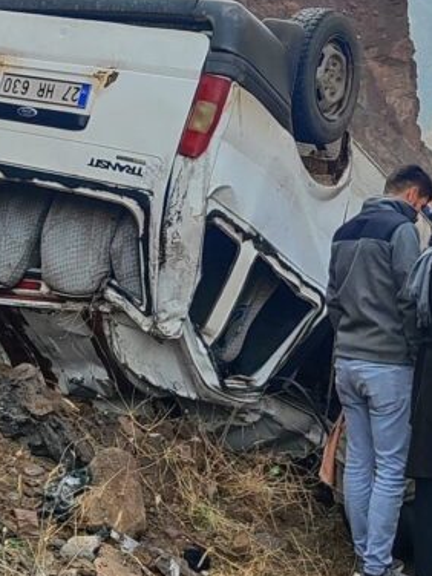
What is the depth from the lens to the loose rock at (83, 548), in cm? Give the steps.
Opposite edges: (61, 547), (100, 547)
Physical span across the line of sight: about 12.7 cm
Apparent span = 100 - 61 = 39 px
Focal length: about 1050 px
Depth = focal length * physical span / apparent span = 1050 * 12.7 / 39 = 341.9 cm
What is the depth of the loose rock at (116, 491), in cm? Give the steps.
Opposite edges: (117, 447), (118, 532)
Physical span across the line of sight: about 31.0 cm
Apparent span = sqrt((118 - 117)^2 + (532 - 447)^2) = 85 px
Depth = focal length * physical span / apparent span = 1050 * 31.0 / 85 = 382.9 cm
